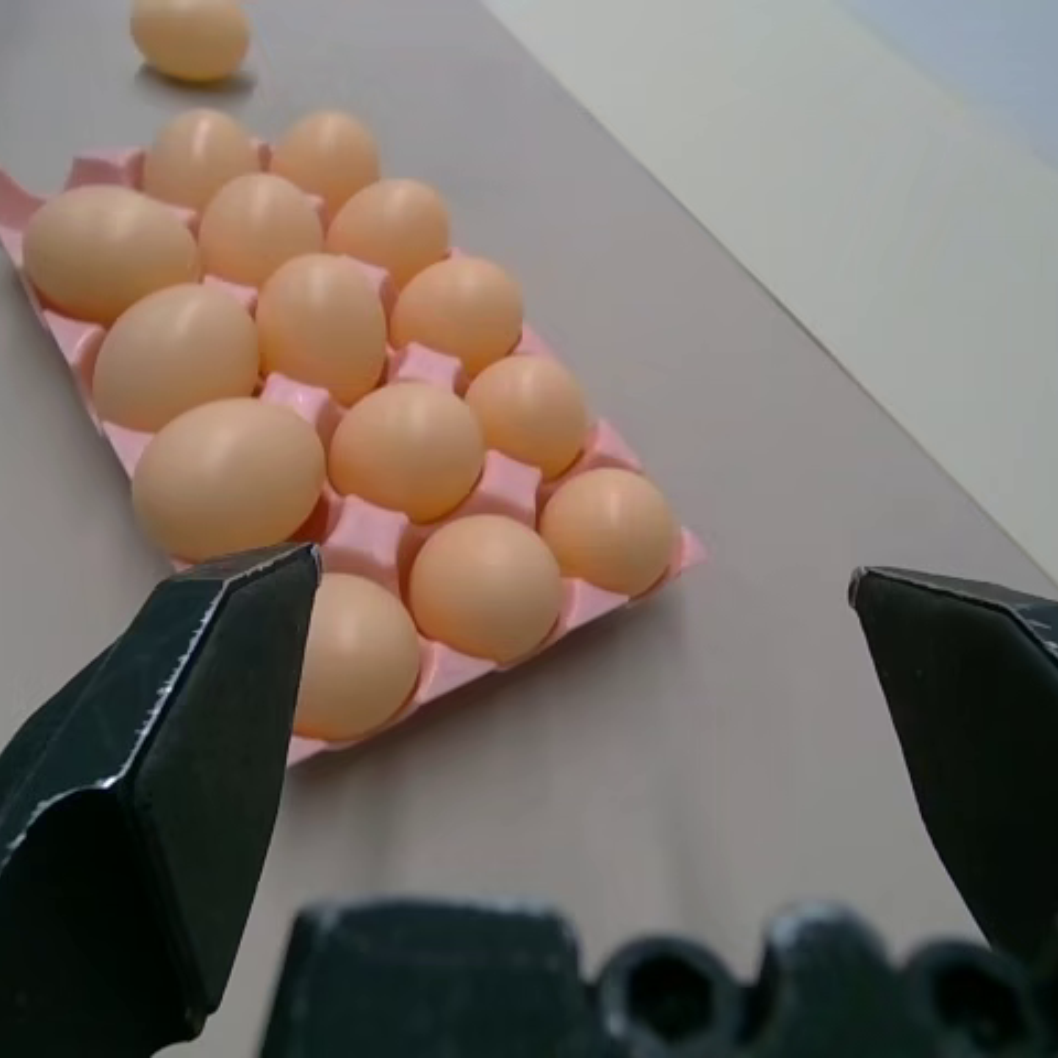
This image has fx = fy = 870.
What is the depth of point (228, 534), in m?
0.205
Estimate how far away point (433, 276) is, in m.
0.282
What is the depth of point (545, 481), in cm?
26.5
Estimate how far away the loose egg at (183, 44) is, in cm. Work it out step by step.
Actual size ≈ 4.9 cm
Endpoints: (137, 44), (247, 44)
Size in the image = 247 − 137 = 110 px
Distance = focal length × actual size / size in the image = 870 × 4.9 / 110 = 38.8 cm
